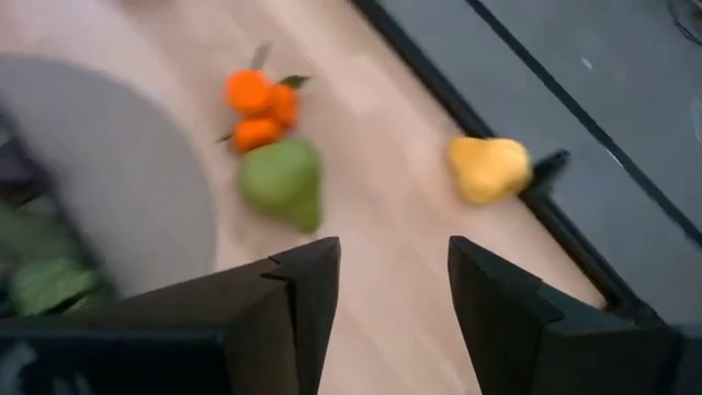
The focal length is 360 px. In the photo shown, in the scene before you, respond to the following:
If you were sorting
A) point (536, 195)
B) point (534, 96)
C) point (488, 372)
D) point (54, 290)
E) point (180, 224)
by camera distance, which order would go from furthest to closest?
point (534, 96), point (536, 195), point (180, 224), point (54, 290), point (488, 372)

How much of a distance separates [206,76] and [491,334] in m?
0.404

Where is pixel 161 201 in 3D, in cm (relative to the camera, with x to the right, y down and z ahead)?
(-18.5, 0.4, 34.0)

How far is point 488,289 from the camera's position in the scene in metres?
0.078

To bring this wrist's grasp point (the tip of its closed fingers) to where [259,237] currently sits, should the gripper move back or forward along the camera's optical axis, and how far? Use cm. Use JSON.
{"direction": "forward", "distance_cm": 24.1}

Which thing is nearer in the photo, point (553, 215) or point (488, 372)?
point (488, 372)

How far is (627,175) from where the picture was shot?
1.549 meters

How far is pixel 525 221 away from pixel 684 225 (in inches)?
65.27

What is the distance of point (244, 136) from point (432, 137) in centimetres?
22.1

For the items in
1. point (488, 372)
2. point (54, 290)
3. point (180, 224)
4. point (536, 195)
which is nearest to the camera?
point (488, 372)

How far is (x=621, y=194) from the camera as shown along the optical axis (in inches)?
58.93

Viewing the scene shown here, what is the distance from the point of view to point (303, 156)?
0.316m

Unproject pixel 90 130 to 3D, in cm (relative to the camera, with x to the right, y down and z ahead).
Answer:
(-25.9, -6.6, 34.6)

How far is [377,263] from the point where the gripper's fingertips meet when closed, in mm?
265

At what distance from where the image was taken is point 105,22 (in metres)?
0.385

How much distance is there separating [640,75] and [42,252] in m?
2.331

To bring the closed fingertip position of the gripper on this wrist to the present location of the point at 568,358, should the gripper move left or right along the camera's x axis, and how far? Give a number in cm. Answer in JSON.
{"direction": "right", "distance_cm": 2.3}

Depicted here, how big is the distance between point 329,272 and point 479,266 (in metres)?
0.041

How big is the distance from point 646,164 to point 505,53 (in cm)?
81.2

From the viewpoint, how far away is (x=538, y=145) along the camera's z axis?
148.5cm

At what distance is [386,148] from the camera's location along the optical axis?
0.414m

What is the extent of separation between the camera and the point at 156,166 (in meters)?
0.349

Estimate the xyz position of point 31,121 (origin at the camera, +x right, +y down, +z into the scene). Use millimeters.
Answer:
(-309, -73, 336)

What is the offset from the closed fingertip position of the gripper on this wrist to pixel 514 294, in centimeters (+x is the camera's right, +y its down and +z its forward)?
(2.1, 0.1, -4.0)

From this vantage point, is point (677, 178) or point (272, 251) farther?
point (677, 178)

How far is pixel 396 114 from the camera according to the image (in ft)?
1.415
